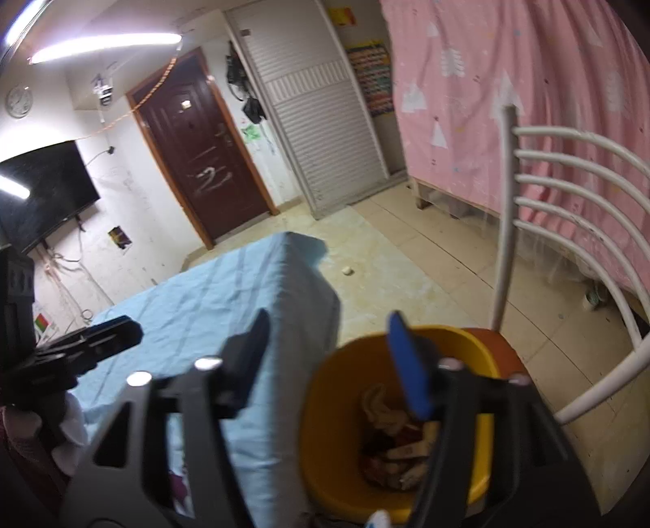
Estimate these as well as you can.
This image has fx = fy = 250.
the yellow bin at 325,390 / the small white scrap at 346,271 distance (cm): 119
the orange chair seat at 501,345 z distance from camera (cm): 39
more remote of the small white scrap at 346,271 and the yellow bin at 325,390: small white scrap
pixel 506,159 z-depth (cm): 27
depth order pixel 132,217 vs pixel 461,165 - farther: pixel 132,217
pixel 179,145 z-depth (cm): 203
